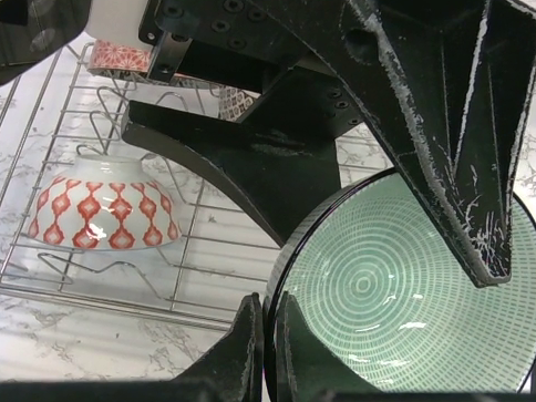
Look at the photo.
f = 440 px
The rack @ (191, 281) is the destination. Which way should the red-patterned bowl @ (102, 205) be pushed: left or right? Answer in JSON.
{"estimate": "right"}
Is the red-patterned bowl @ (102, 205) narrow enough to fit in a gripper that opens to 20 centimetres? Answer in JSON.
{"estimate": true}
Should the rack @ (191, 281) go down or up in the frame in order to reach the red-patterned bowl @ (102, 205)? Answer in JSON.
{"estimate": "up"}
